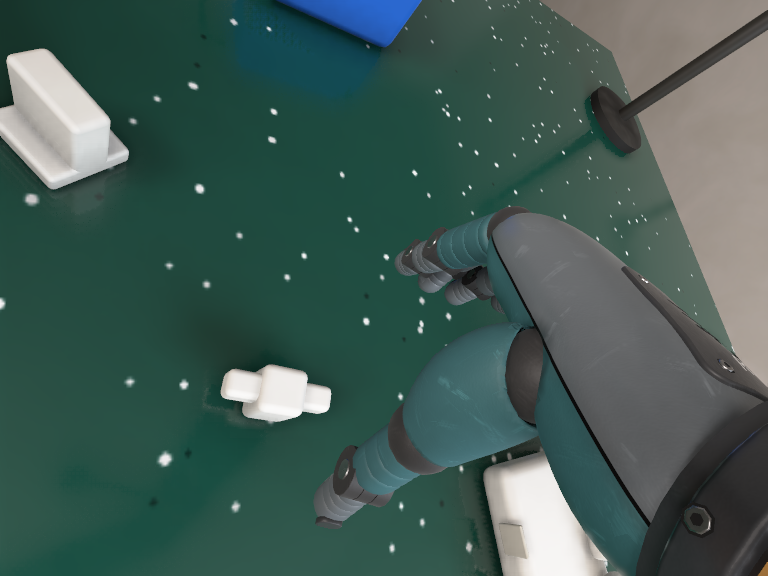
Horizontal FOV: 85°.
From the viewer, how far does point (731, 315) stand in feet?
6.489

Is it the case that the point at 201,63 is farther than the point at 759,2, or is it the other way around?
the point at 759,2

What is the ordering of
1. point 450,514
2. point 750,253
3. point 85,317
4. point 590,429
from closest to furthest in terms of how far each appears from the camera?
point 590,429 < point 85,317 < point 450,514 < point 750,253

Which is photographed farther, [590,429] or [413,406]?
[413,406]

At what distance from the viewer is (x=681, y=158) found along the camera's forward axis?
2178mm

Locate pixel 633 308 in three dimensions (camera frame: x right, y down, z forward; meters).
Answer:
(0.051, 0.004, 0.087)

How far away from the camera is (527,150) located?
1.934 feet

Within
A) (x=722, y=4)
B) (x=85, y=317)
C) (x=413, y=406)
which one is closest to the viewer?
(x=413, y=406)

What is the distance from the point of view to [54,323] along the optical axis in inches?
8.92

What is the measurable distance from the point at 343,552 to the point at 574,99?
788 mm

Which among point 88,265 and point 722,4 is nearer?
point 88,265

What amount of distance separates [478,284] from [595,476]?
144 millimetres

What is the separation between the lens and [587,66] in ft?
2.794

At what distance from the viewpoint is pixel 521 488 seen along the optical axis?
0.328 m

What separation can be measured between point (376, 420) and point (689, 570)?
0.892ft

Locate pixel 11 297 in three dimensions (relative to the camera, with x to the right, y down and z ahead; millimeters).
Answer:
(-195, 5, 220)

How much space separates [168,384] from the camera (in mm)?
247

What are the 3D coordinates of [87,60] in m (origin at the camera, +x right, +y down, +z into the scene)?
(-0.201, -0.154, 0.285)

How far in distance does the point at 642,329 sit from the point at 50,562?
263 millimetres

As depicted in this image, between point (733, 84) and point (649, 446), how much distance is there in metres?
2.725

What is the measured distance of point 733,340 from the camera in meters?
1.967

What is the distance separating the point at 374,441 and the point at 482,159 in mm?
451

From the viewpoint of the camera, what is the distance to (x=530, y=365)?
0.092 metres
